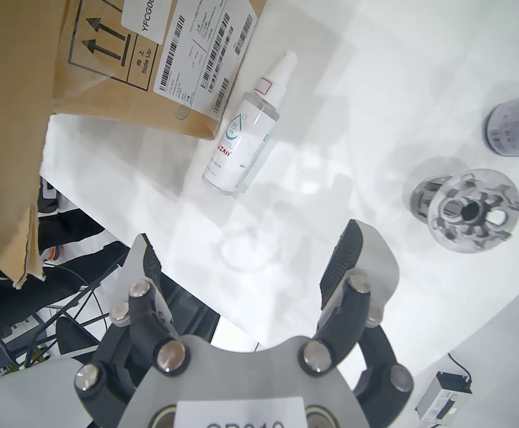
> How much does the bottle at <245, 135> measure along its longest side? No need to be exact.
15 centimeters
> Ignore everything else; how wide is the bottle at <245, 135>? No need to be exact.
4 centimeters
